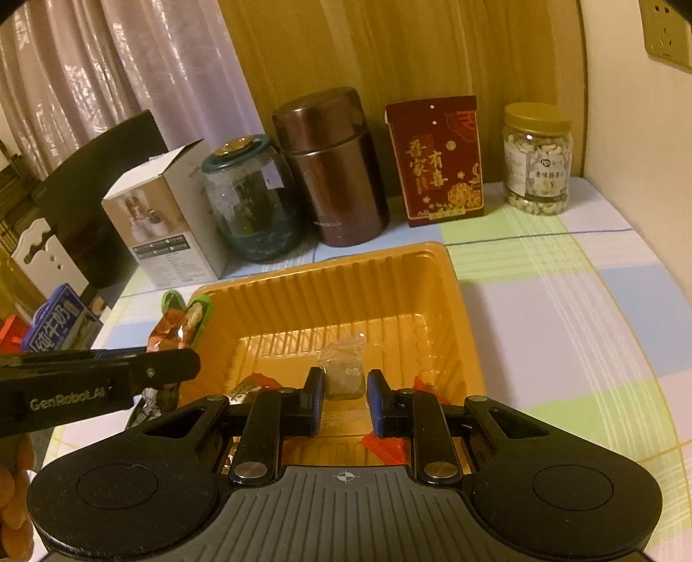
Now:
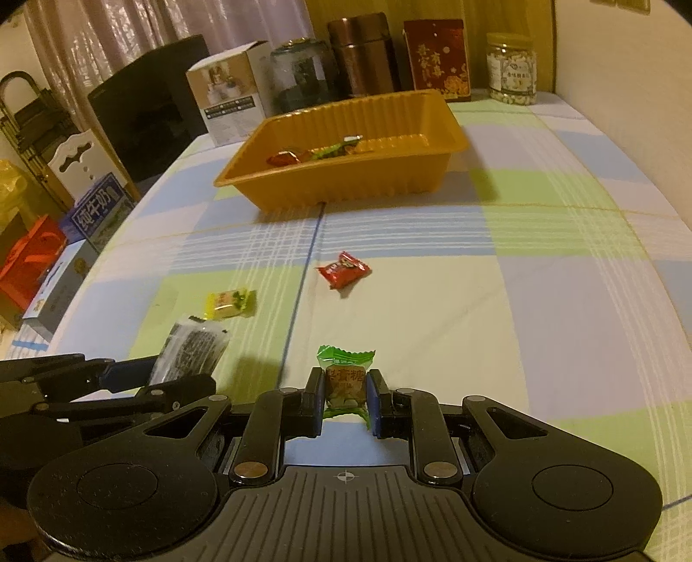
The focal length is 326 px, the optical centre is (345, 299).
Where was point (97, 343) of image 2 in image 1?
out of view
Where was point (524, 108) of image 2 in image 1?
[555, 222]
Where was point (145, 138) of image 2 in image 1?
[96, 246]
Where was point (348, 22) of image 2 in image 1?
[305, 115]
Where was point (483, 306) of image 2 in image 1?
out of view
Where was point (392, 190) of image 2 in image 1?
hidden
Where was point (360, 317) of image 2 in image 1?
out of view
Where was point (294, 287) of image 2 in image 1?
out of view
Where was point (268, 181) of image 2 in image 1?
hidden
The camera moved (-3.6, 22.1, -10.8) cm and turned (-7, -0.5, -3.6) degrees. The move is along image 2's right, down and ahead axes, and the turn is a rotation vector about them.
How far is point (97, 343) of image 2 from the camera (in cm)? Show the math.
Same point in image 1: out of view, so can't triangulate
Depth by eye ≈ 29.5 cm
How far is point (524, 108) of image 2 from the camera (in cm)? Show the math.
Same point in image 1: (555, 222)
Lens distortion: too large to triangulate
Depth by eye ≈ 44.8 cm
